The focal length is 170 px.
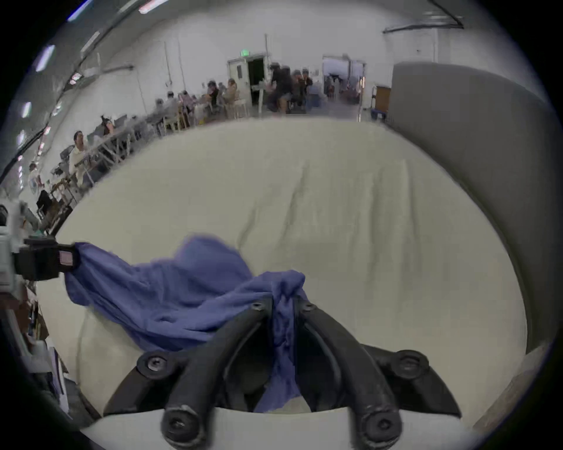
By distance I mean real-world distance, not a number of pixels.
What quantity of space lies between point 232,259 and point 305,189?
0.217 m

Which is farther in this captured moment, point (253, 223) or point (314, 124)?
point (314, 124)

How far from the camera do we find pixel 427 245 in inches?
9.23

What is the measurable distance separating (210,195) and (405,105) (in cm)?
112.9

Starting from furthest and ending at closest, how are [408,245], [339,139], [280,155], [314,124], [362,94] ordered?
[362,94], [314,124], [339,139], [280,155], [408,245]

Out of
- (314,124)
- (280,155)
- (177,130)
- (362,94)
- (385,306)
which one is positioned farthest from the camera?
(362,94)

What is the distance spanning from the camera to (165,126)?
352.9cm

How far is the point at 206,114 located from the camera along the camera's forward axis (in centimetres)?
349.5

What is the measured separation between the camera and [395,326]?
0.156m

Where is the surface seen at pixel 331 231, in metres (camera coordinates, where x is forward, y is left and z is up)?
(0.272, -0.084, -0.011)

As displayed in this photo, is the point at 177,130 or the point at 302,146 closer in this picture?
the point at 302,146

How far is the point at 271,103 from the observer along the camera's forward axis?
116.26 inches

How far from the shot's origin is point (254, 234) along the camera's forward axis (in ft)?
0.902

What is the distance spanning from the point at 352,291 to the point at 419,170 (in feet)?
1.752

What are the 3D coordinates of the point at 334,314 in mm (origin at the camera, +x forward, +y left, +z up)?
(181, -65, -111)

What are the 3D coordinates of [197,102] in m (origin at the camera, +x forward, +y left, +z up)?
(3.417, 2.328, 3.383)

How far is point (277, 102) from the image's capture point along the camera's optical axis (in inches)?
116.29

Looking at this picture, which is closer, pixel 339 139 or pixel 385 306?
pixel 385 306

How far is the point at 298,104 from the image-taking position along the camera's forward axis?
368.0 cm

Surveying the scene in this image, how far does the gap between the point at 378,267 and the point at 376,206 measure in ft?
0.489

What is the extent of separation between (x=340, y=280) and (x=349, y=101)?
744.4 cm

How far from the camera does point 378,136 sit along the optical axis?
0.681 m

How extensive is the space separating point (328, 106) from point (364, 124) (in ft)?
17.071
